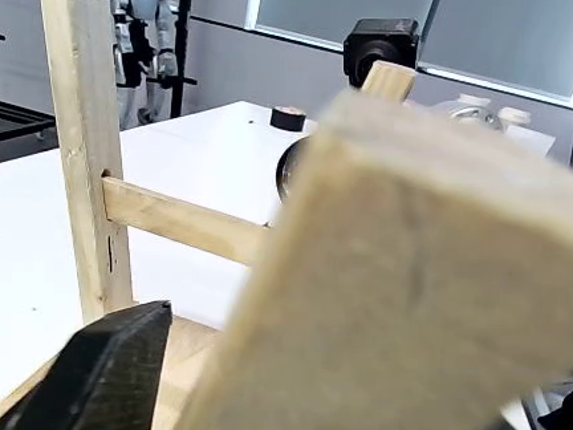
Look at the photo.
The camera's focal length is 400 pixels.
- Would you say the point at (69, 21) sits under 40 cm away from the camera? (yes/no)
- yes
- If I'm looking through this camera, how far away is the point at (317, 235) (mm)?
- 56 mm
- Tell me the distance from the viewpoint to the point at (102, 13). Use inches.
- 9 in
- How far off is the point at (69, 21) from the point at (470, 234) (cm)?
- 23 cm
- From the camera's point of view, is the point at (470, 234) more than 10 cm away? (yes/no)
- no
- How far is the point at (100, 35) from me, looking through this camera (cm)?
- 22 cm
